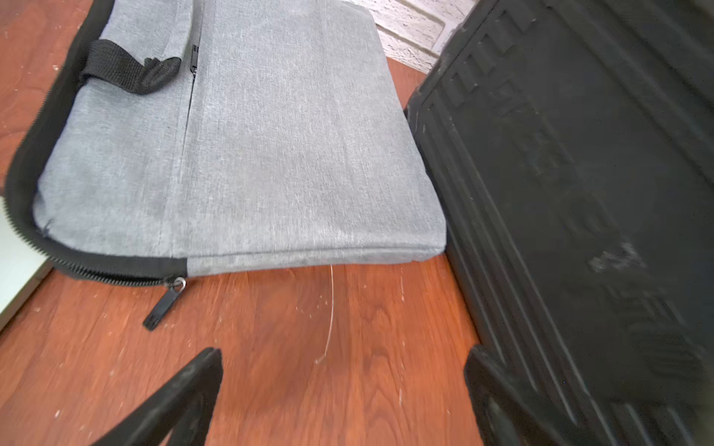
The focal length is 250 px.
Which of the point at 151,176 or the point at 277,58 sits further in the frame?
the point at 277,58

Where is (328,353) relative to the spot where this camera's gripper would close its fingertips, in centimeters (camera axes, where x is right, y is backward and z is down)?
(-1.5, -8.6, 3.9)

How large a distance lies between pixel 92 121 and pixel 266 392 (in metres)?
0.190

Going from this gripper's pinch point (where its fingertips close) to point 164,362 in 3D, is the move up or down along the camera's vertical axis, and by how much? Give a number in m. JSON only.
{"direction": "down", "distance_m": 0.027}

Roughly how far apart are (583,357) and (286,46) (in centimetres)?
34.8

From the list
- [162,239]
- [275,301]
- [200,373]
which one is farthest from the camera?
[275,301]

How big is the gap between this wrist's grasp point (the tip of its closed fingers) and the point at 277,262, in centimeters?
9.7

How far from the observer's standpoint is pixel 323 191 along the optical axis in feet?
0.649

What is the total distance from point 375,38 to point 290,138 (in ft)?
0.814

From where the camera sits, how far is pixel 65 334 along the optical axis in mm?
137

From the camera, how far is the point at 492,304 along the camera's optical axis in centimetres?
21.0

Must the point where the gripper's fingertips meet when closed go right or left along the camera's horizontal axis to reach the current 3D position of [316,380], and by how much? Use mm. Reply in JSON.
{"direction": "left", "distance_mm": 23}

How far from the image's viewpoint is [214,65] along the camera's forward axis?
0.214 m

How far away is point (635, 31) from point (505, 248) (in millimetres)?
133

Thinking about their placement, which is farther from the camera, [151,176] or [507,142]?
[507,142]

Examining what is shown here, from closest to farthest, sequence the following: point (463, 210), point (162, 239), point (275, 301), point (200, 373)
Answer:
point (200, 373)
point (162, 239)
point (275, 301)
point (463, 210)

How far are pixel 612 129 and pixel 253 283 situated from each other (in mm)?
240

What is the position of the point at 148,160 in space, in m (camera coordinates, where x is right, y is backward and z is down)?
(-0.127, -0.158, -0.035)

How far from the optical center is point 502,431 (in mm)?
77

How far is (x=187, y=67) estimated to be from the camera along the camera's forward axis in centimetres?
20.3

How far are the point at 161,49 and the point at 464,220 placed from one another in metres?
0.287

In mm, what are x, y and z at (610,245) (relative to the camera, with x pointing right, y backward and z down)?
(150, -143, 13)

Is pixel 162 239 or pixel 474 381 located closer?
pixel 474 381

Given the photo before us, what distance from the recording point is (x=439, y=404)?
19.4 cm

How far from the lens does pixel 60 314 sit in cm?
13.9

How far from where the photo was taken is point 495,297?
0.209m

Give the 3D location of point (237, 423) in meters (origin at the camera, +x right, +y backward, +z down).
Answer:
(-0.065, -0.146, 0.111)
